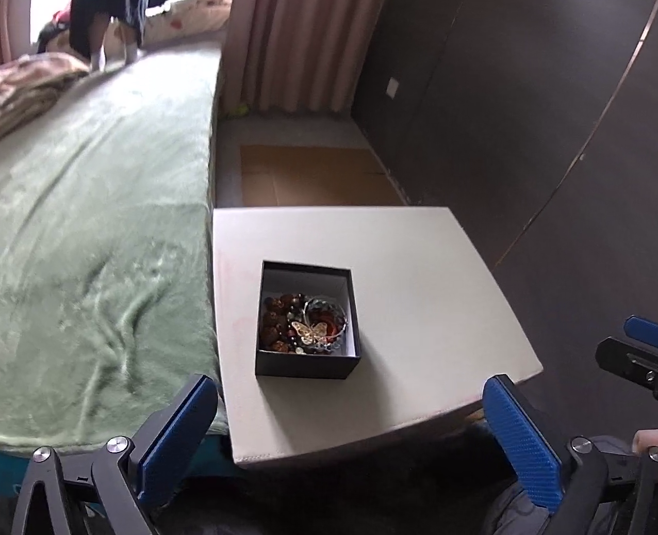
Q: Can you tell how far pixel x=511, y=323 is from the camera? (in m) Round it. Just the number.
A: 0.44
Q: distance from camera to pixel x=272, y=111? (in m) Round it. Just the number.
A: 1.73
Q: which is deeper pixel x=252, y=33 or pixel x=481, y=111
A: pixel x=252, y=33
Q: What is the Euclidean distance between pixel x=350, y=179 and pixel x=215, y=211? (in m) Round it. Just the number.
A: 1.02
